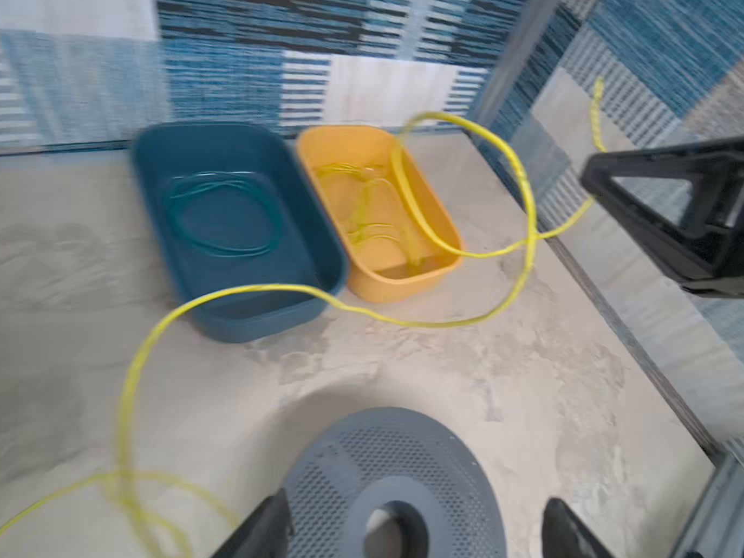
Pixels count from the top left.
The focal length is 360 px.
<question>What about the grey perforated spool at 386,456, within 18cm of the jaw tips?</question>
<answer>Nope.</answer>
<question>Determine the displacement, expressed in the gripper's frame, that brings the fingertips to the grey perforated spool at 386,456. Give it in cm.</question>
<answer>Left 2.1cm, then down 15.6cm, then forward 16.6cm.</answer>
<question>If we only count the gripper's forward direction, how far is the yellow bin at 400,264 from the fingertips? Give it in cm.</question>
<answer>42.3cm.</answer>
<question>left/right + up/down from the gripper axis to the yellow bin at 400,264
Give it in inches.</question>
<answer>Left 0.5in, then down 3.4in.</answer>
